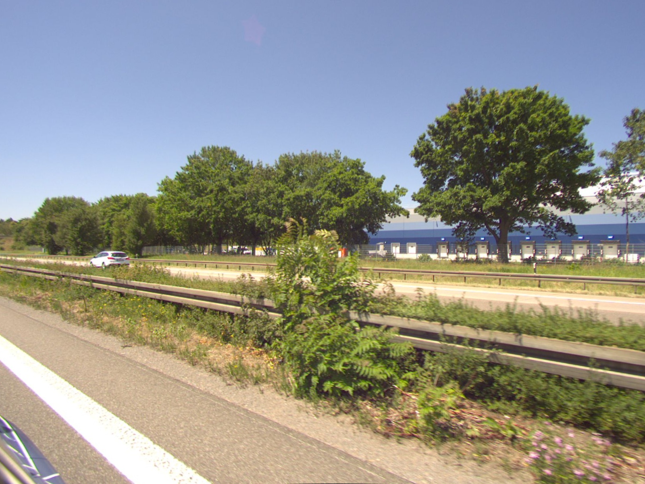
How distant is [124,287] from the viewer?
30.5ft

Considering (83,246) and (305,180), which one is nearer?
(305,180)

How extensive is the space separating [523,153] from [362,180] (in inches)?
688

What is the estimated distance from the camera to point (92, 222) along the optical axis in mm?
81476

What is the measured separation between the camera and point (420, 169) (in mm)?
39244

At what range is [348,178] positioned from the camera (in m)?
49.2

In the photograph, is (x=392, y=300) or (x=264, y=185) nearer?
(x=392, y=300)

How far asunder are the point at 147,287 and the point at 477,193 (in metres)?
30.8

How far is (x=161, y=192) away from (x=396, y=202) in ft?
161

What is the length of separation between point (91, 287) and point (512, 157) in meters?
35.9

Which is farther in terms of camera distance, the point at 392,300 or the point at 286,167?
the point at 286,167

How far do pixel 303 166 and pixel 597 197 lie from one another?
35.8m

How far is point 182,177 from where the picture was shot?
71.0 m

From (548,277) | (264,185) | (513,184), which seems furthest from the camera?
(264,185)

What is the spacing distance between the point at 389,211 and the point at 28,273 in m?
38.7

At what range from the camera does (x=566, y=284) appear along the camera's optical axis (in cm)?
2158

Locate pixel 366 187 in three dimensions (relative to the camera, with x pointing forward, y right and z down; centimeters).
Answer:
(4653, 510, -613)

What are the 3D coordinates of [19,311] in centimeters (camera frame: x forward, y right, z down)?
(1000, -731, 163)

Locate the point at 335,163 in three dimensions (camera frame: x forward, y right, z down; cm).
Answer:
(5277, 172, -994)

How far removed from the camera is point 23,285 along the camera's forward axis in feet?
48.5

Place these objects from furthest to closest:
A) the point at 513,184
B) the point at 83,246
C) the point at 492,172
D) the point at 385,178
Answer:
the point at 83,246
the point at 385,178
the point at 492,172
the point at 513,184

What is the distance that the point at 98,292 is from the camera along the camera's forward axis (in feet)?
33.5

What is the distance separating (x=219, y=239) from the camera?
72957 mm
